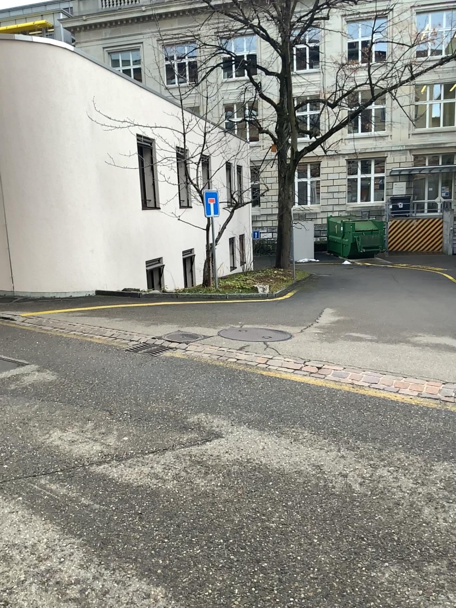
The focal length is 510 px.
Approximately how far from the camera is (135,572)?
2.20 meters

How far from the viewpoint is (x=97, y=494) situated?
2.79 m

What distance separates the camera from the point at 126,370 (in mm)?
4918

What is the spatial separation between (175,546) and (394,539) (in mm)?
1042

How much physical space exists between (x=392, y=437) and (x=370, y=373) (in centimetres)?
138

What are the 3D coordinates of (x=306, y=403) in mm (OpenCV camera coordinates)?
(644, 864, 4105)

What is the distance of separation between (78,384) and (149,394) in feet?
2.23

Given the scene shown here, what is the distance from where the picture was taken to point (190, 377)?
4750 mm

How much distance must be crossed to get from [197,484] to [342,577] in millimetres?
981

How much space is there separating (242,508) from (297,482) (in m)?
0.42

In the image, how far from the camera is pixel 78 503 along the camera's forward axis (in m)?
2.70

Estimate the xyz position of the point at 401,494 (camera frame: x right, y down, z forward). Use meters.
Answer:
(0.97, 1.09, 2.80)

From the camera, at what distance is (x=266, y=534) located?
245 cm

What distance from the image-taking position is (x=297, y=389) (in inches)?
175

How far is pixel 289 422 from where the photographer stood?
3.74m

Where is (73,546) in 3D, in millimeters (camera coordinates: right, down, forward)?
(-716, 1162, 2361)

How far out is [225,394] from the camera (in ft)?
14.2
